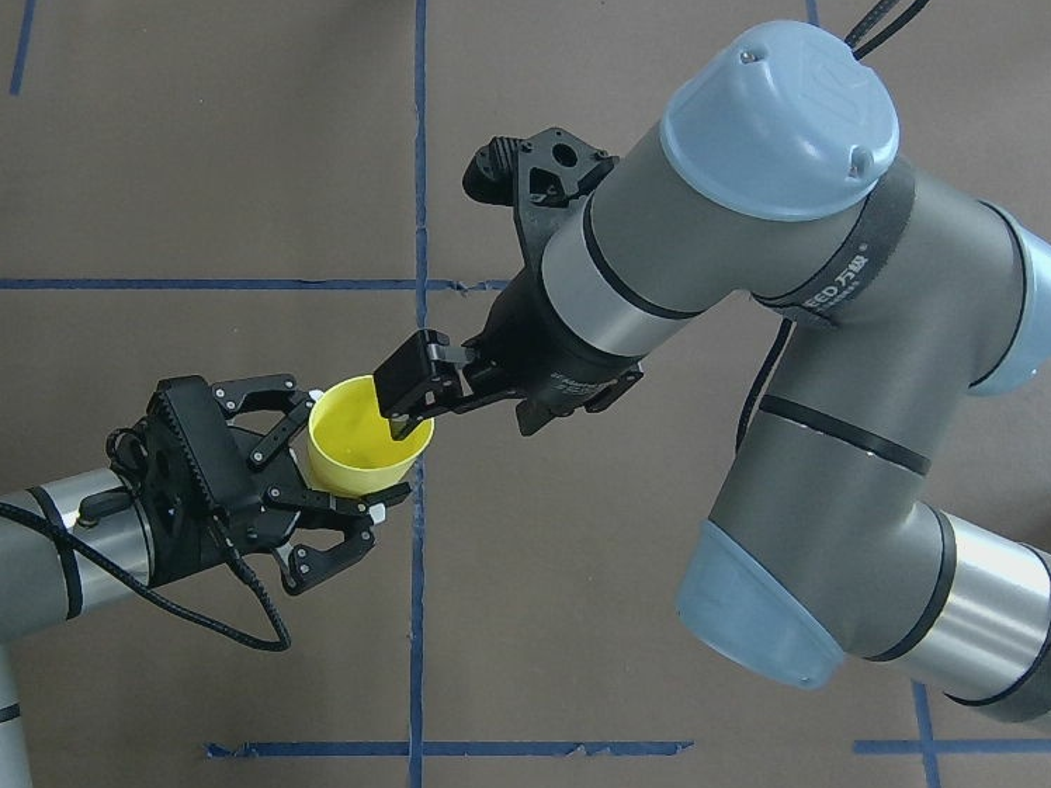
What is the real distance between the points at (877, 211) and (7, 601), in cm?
43.9
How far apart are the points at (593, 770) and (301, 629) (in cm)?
25.2
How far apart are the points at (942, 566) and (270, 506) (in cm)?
36.6
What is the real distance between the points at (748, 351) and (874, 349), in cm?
48.9
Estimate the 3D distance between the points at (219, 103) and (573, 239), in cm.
63.5
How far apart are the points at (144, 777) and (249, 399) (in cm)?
32.5
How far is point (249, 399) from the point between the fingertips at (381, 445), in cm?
9.6
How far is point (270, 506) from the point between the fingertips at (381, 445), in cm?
9.9
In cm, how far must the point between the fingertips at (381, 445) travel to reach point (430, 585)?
18.0
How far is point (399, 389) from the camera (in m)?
0.534
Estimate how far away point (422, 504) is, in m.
0.823
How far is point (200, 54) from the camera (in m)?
0.986
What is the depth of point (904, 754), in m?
0.757
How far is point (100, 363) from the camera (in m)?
0.865
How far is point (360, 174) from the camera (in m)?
0.939
